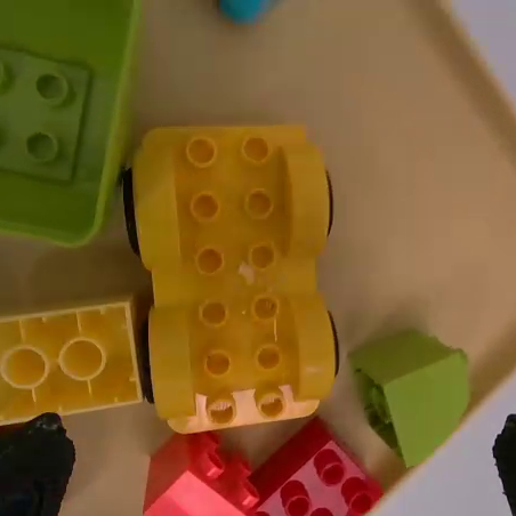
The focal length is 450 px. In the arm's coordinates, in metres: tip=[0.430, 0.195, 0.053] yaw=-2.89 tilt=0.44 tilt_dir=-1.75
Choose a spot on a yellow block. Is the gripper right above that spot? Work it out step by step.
Yellow block: pixel (54, 363)
Spot straight below the gripper: (250, 375)
Offset right in the picture ≈ -0.060 m
Offset up in the picture ≈ 0.007 m
Picture right, in the arm's axes = (cos(yaw), sin(yaw)) = (cos(-2.89), sin(-2.89)) = (-0.969, -0.249)
Picture up, in the arm's axes = (-sin(yaw), cos(yaw)) = (0.249, -0.969)
Move = offset right × picture right + offset up × picture up = -0.060 × (-0.969, -0.249) + 0.007 × (0.249, -0.969) = (0.060, 0.008) m
Goal = tip + move = (0.430, 0.195) + (0.060, 0.008) = (0.490, 0.203) m
Distance to move = √(0.060² + 0.008²) = 0.061 m
Lined up (within 0.02 m)? 0.061 ≥ 0.02, so no
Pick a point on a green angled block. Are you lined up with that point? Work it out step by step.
Green angled block: pixel (418, 395)
Spot straight below the gripper: (250, 375)
Offset right in the picture ≈ 0.055 m
Offset up in the picture ≈ -0.007 m
Picture right, in the arm's axes = (cos(yaw), sin(yaw)) = (cos(-2.89), sin(-2.89)) = (-0.969, -0.249)
Picture up, in the arm's axes = (-sin(yaw), cos(yaw)) = (0.249, -0.969)
Move = offset right × picture right + offset up × picture up = 0.055 × (-0.969, -0.249) + (-0.007) × (0.249, -0.969) = (-0.055, -0.007) m
Goal = tip + move = (0.430, 0.195) + (-0.055, -0.007) = (0.375, 0.188) m
Distance to move = √((-0.055)² + (-0.007)²) = 0.055 m
Lined up (within 0.02 m)? 0.055 ≥ 0.02, so no
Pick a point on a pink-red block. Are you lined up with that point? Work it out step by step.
Pink-red block: pixel (198, 491)
Spot straight below the gripper: (250, 375)
Offset right in the picture ≈ -0.018 m
Offset up in the picture ≈ -0.033 m
Picture right, in the arm's axes = (cos(yaw), sin(yaw)) = (cos(-2.89), sin(-2.89)) = (-0.969, -0.249)
Picture up, in the arm's axes = (-sin(yaw), cos(yaw)) = (0.249, -0.969)
Move = offset right × picture right + offset up × picture up = -0.018 × (-0.969, -0.249) + (-0.033) × (0.249, -0.969) = (0.009, 0.036) m
Goal = tip + move = (0.430, 0.195) + (0.009, 0.036) = (0.439, 0.231) m
Distance to move = √(0.009² + 0.036²) = 0.037 m
Lined up (within 0.02 m)? 0.037 ≥ 0.02, so no
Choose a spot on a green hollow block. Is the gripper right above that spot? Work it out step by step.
Green hollow block: pixel (24, 115)
Spot straight below the gripper: (250, 375)
Offset right in the picture ≈ -0.064 m
Offset up in the picture ≈ 0.079 m
Picture right, in the arm's axes = (cos(yaw), sin(yaw)) = (cos(-2.89), sin(-2.89)) = (-0.969, -0.249)
Picture up, in the arm's axes = (-sin(yaw), cos(yaw)) = (0.249, -0.969)
Move = offset right × picture right + offset up × picture up = -0.064 × (-0.969, -0.249) + 0.079 × (0.249, -0.969) = (0.082, -0.061) m
Goal = tip + move = (0.430, 0.195) + (0.082, -0.061) = (0.512, 0.134) m
Distance to move = √(0.082² + (-0.061)²) = 0.102 m
Lined up (within 0.02 m)? 0.102 ≥ 0.02, so no
